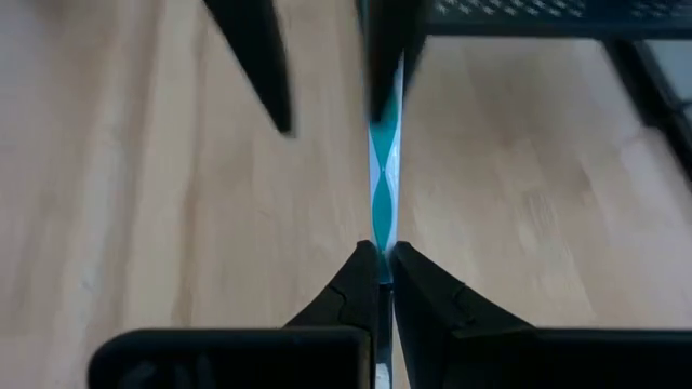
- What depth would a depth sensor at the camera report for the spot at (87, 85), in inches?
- 12.9 in.
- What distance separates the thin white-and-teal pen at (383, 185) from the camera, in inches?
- 4.0 in.
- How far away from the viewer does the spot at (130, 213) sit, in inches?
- 11.2 in.
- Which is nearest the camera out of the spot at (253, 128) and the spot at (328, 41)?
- The spot at (253, 128).
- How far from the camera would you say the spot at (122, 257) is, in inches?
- 10.7 in.
